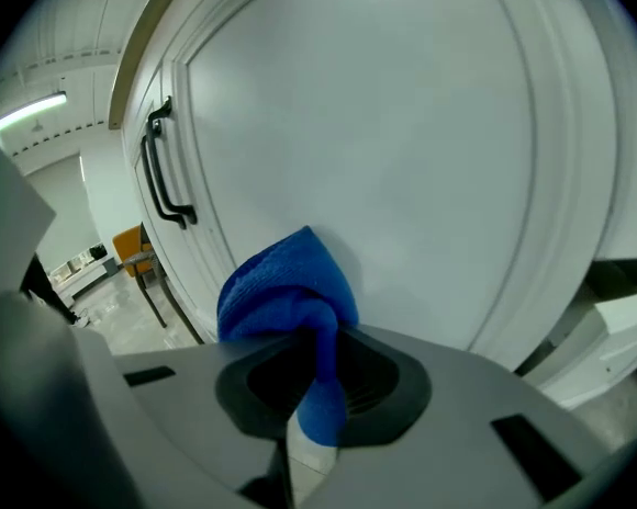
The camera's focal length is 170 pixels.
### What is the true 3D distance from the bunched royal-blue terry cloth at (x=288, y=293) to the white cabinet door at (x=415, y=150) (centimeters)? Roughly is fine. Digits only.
9

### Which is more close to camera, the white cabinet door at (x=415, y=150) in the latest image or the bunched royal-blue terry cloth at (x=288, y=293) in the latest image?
white cabinet door

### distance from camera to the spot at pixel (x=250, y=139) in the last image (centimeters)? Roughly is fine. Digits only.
8

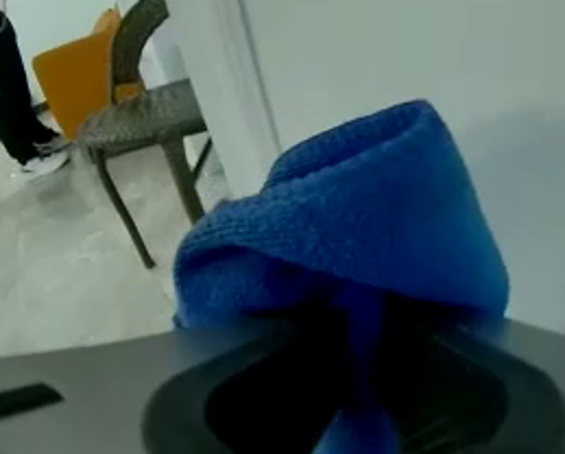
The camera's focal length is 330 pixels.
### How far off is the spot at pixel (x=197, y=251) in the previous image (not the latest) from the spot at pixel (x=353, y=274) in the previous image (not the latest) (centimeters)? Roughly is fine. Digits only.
18

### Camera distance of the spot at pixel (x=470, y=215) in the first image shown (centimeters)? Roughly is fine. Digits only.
5

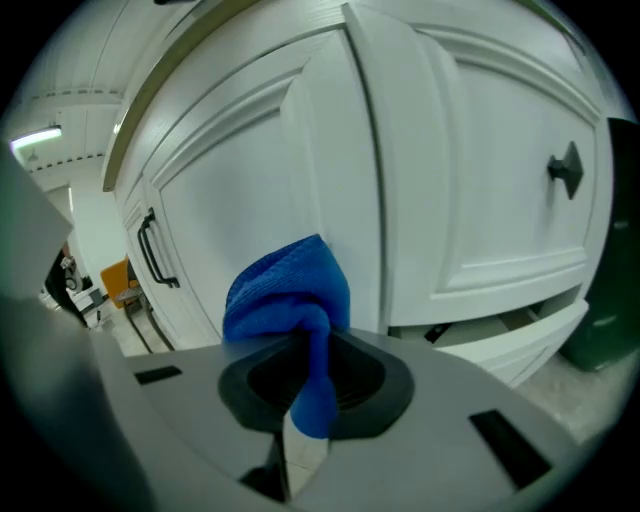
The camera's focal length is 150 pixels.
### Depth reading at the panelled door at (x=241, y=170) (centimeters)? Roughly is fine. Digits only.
9

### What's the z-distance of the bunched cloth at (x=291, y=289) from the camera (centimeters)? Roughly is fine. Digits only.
9

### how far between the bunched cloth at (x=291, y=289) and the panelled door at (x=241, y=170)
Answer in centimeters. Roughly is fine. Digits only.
9

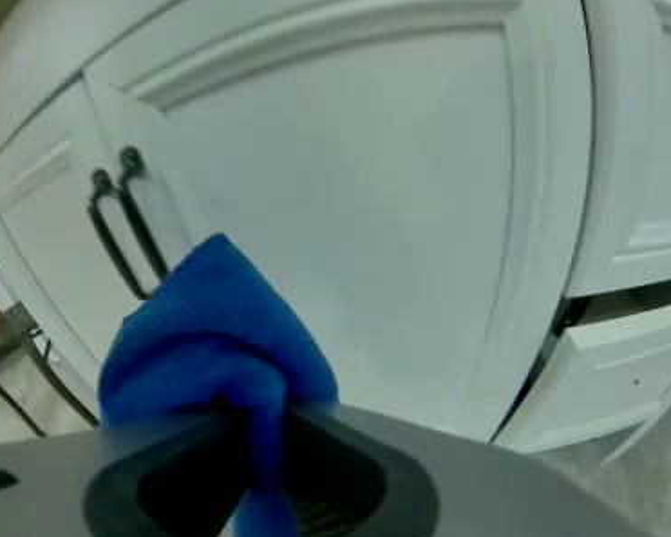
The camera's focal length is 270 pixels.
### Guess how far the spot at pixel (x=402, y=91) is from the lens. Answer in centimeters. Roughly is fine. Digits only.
12

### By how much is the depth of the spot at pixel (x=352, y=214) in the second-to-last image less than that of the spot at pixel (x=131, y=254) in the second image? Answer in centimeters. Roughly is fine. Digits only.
88

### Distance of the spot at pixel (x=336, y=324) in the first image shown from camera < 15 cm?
Yes.

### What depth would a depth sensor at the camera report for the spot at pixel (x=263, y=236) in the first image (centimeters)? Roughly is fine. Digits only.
11

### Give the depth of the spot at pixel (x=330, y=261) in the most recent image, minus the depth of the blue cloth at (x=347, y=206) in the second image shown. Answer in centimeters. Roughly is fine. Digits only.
10

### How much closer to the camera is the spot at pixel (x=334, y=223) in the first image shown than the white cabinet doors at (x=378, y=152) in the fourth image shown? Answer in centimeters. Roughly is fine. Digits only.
6

